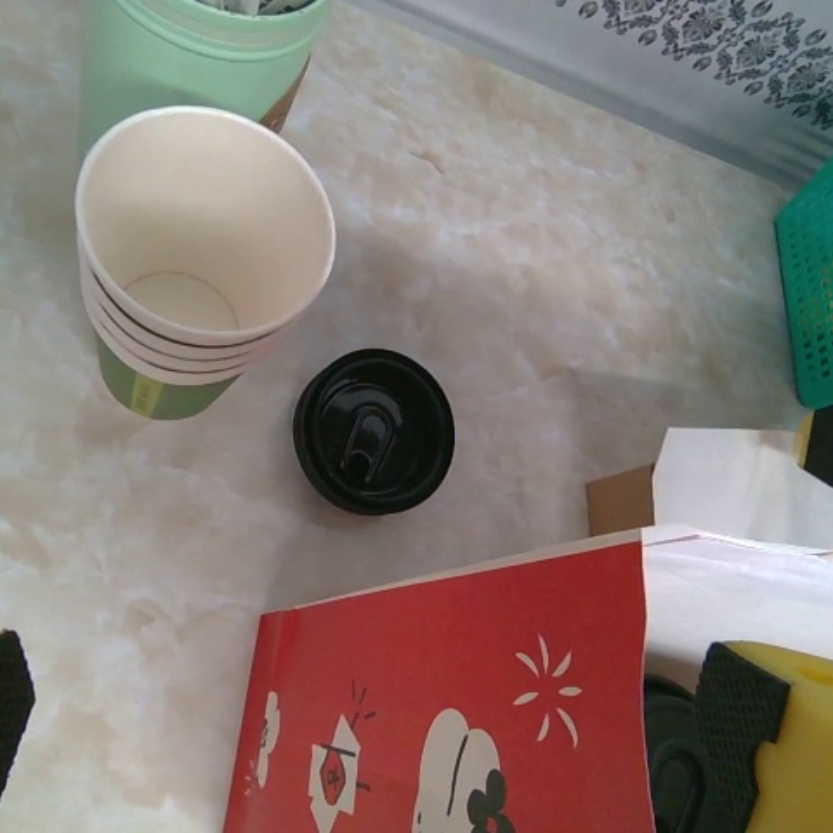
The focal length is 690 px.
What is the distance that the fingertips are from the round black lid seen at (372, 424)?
I'd put it at 29.4 centimetres.
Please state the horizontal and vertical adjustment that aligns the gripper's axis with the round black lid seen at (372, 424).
Move 0.5 centimetres to the right and 9.8 centimetres down.
